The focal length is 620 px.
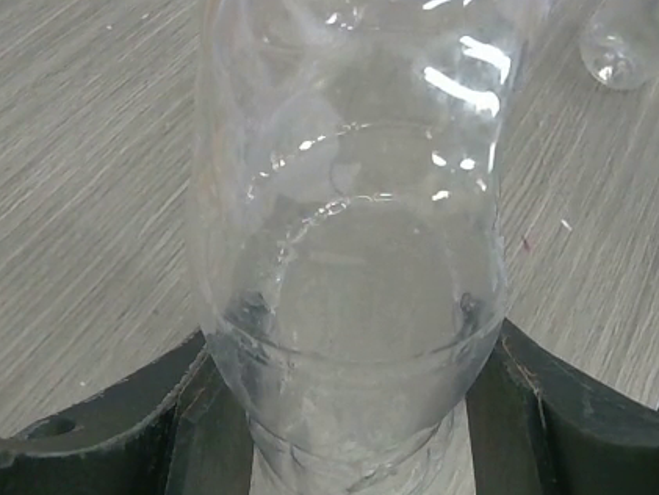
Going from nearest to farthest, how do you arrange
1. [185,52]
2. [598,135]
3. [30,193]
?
[30,193] < [185,52] < [598,135]

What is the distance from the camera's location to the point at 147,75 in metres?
0.345

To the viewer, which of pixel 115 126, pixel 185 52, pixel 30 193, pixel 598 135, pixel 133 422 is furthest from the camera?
pixel 598 135

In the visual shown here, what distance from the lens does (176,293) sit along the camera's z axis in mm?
299

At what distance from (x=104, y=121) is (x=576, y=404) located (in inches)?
11.87

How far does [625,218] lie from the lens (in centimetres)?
38.5

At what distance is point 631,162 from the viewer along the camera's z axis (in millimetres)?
408

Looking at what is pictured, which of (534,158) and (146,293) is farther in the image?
(534,158)

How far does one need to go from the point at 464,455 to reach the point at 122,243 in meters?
0.195

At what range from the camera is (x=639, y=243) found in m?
0.379

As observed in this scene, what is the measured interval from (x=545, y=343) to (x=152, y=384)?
0.283 meters

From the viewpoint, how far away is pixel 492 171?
37.4cm

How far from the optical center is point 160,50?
353mm

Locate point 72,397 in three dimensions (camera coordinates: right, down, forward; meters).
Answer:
(-0.109, 0.064, 0.270)

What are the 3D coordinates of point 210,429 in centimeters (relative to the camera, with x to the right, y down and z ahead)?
(-1.7, 2.7, 9.2)

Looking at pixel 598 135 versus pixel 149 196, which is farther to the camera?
pixel 598 135

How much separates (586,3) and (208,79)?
0.307 meters

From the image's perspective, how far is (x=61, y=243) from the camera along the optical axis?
0.296 m

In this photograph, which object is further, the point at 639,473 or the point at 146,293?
the point at 146,293

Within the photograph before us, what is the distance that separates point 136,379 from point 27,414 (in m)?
0.199

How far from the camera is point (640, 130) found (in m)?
0.423

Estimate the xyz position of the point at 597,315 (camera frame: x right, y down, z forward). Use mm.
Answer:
(157, 40, 349)

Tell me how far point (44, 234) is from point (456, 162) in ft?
0.746
